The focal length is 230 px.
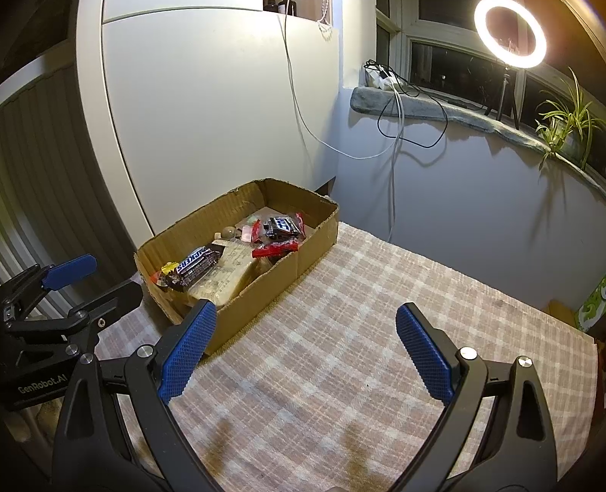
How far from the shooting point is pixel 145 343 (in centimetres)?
22.9

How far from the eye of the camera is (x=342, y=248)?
35.2cm

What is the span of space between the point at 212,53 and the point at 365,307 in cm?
45.7

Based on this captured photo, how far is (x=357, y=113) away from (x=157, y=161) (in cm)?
58.7

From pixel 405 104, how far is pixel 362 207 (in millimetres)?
403

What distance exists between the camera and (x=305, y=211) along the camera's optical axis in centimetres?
38.2

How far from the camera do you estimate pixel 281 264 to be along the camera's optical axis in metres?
0.251

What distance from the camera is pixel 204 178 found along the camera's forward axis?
1.279 feet

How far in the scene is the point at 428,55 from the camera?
843 millimetres

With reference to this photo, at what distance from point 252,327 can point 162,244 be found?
17.9 centimetres

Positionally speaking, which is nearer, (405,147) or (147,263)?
(147,263)

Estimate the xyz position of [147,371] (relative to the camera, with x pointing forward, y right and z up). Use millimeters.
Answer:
(57, -52, -42)

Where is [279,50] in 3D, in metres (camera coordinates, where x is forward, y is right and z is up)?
(0.369, -0.052, 0.416)

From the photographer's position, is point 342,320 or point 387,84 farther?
point 387,84

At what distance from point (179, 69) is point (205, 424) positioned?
0.461 metres

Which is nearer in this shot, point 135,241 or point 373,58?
point 135,241

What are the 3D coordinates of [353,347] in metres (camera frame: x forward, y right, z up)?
(0.237, 0.055, -0.112)

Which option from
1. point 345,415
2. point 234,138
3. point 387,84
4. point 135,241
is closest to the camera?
point 345,415

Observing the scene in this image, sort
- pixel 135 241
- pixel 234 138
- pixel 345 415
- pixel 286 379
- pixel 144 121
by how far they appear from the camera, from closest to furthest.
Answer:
pixel 345 415, pixel 286 379, pixel 144 121, pixel 135 241, pixel 234 138

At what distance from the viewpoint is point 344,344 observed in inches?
9.46

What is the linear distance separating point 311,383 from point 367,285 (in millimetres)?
148

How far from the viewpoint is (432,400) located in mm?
178

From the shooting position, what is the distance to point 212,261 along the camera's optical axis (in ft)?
0.882
